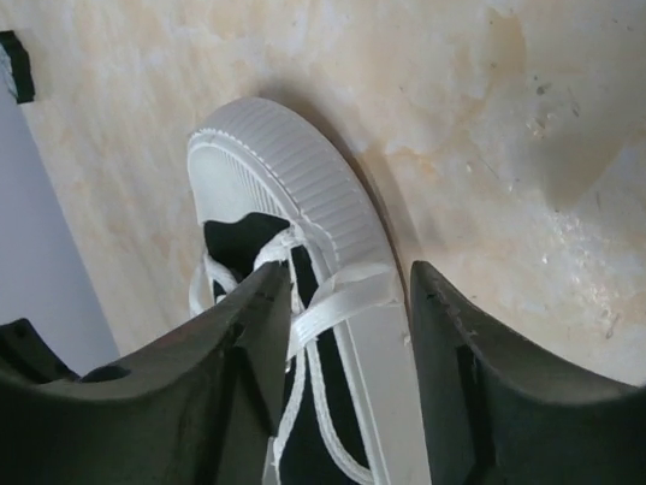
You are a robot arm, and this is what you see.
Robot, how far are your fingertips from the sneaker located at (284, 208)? approx 5.9 centimeters
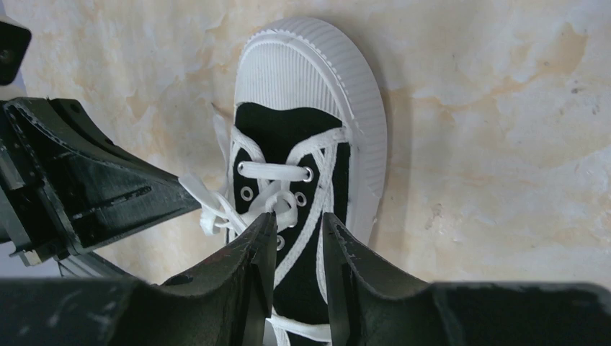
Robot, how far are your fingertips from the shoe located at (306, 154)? approx 3.8 centimeters
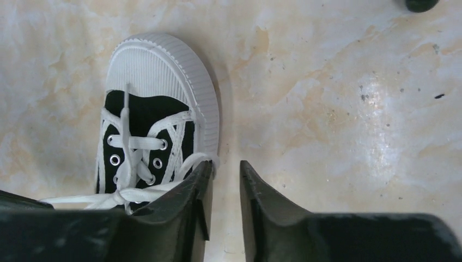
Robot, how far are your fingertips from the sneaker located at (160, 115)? approx 6.6 centimeters
